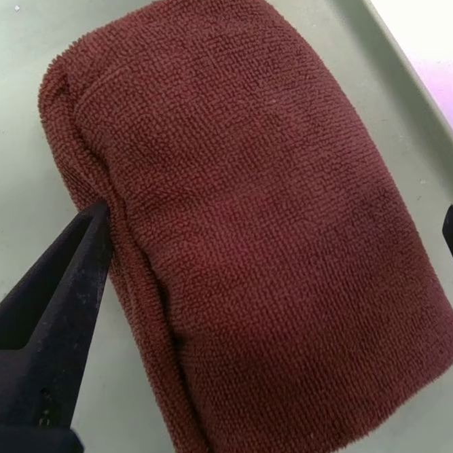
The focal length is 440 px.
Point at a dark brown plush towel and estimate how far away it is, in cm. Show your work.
Pixel: (294, 323)
Edge pixels: (144, 7), (343, 445)
Apparent span = √((343 - 144)² + (445 - 7)²) = 481 px
True span ≈ 11.6 cm
Depth = focal length · true span / apparent span = 440 · 11.6 / 481 = 10.6 cm
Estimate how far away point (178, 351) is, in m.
0.111
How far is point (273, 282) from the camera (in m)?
0.101
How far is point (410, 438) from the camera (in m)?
0.155
